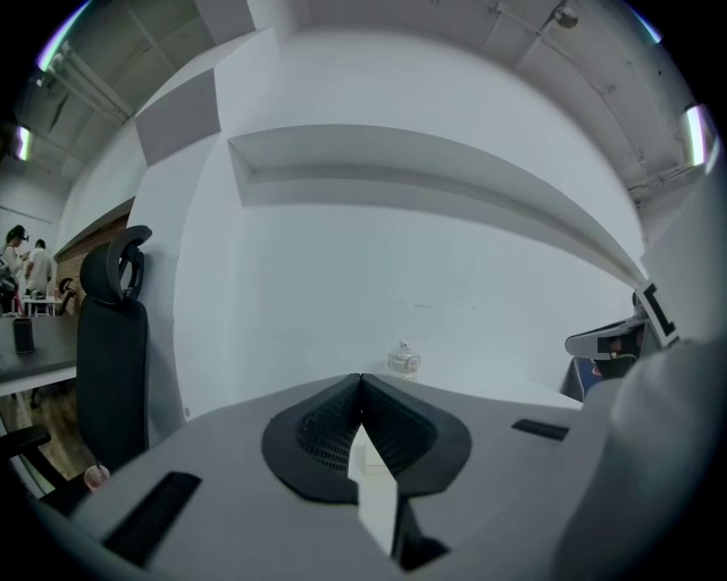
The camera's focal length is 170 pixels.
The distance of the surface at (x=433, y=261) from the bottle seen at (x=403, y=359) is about 27.9 centimeters.
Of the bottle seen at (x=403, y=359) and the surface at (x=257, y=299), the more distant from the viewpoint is the surface at (x=257, y=299).
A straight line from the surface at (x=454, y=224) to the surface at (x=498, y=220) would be 19.0 centimeters long.
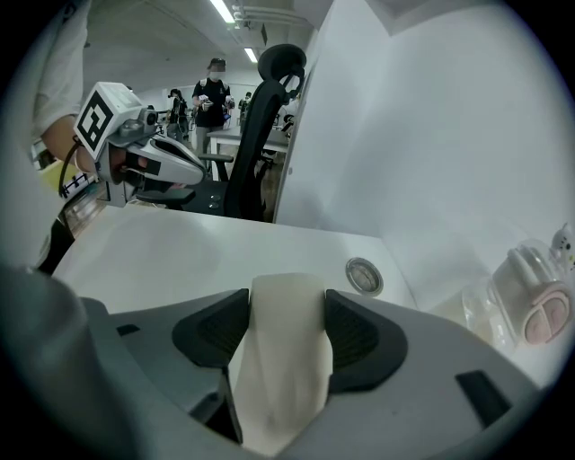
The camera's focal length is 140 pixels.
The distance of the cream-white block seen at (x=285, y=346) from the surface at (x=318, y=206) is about 53.3 centimeters.
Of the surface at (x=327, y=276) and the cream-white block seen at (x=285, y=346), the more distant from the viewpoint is the surface at (x=327, y=276).
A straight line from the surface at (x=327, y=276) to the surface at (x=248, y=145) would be 37.0 centimeters long.
